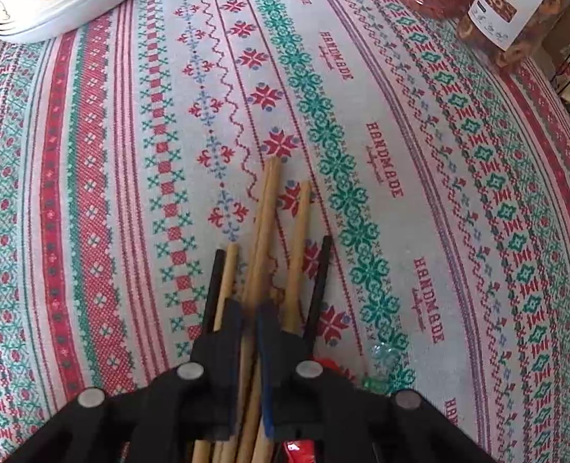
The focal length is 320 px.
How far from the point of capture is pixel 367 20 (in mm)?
172

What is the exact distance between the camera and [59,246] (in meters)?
0.129

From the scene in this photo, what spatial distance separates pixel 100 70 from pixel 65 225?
10.1 cm

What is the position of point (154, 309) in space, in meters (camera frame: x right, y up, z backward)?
(-0.056, -0.034, -0.126)

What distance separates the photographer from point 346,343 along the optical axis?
127 mm

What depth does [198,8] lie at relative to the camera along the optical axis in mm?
171

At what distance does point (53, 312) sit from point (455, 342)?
0.628 feet

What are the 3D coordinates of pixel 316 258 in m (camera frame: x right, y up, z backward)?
(0.013, -0.011, -0.136)

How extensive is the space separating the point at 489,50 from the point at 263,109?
168 mm

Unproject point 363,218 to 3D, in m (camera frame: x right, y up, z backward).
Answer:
(0.036, 0.006, -0.141)

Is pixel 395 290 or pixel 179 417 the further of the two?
pixel 395 290

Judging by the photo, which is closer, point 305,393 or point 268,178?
point 305,393

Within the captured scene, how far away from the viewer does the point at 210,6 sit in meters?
0.170

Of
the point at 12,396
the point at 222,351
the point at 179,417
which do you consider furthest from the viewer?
the point at 12,396

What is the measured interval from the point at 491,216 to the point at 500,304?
0.150 ft

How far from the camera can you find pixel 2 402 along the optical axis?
0.105 meters

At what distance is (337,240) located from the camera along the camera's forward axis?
0.138m

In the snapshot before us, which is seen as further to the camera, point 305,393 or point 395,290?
point 395,290

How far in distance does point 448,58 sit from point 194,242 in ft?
0.642

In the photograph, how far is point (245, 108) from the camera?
0.494 feet

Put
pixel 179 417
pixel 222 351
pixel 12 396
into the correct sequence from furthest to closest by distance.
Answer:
pixel 12 396, pixel 222 351, pixel 179 417

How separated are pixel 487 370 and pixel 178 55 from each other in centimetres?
24.0

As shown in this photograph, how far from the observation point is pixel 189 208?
13.8 cm
